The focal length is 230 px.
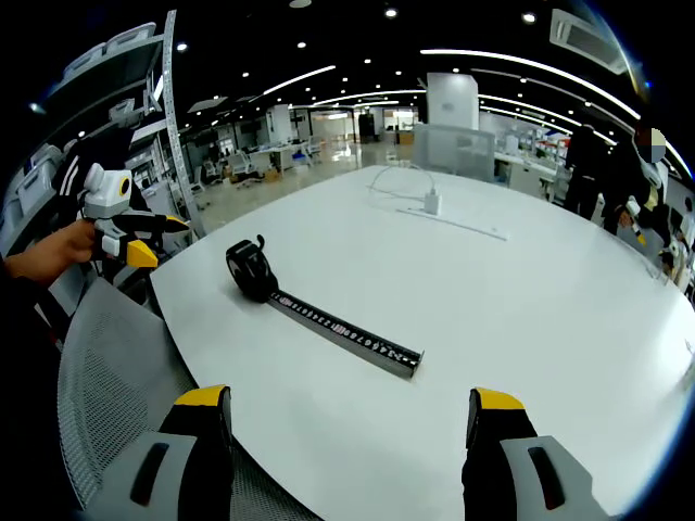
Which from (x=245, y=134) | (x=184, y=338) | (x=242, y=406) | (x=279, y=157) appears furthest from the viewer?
(x=245, y=134)

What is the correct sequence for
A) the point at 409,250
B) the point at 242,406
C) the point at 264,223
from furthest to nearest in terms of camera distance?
the point at 264,223 > the point at 409,250 > the point at 242,406

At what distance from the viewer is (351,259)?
40.7 centimetres

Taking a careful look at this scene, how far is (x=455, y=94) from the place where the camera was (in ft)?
9.702

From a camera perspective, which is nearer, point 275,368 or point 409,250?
point 275,368

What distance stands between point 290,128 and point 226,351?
233.92 inches

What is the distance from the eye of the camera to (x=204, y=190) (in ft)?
13.209

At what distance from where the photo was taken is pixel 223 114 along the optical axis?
13.760 feet

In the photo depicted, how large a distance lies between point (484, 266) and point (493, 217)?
25.8 cm

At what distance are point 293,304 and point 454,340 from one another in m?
0.220

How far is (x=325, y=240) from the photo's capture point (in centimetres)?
47.4

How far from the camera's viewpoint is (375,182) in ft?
2.625

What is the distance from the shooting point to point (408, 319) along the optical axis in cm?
28.9

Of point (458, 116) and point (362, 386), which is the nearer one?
point (362, 386)

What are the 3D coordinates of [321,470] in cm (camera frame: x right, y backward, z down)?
(-2.6, -15.0, 17.5)

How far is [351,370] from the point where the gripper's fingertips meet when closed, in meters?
0.120

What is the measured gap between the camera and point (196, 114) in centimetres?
358.1

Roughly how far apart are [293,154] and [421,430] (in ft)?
16.979

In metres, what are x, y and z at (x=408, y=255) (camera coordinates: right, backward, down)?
(0.103, -0.404, -0.036)

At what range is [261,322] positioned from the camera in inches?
11.99

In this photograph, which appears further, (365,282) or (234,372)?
(365,282)

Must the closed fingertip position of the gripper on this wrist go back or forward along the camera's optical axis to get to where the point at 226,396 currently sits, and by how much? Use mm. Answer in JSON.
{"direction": "back", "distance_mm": 34}

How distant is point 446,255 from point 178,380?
1.594ft

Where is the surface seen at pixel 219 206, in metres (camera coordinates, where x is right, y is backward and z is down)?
(-2.050, -3.054, -1.074)

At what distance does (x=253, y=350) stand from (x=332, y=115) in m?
6.122

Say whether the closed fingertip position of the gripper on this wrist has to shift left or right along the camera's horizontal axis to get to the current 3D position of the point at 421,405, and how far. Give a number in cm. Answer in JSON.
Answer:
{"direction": "right", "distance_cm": 6.6}

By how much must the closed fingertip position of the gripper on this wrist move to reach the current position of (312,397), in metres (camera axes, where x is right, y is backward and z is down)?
(-0.045, -0.088, 0.065)
